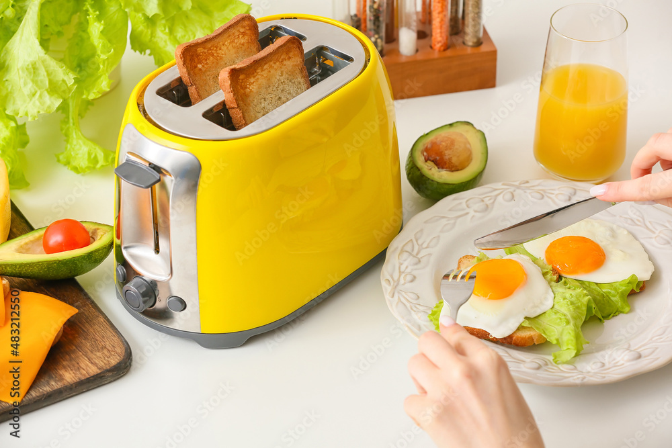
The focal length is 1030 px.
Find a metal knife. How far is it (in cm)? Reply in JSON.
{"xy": [542, 224], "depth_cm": 74.6}
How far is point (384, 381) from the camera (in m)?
0.752
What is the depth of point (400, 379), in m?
0.753
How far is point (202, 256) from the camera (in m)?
0.717
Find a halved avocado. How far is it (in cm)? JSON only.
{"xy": [447, 160], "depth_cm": 87.5}
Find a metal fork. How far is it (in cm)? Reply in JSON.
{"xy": [457, 289], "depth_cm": 73.0}
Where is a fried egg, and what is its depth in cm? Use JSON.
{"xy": [594, 252], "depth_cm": 76.4}
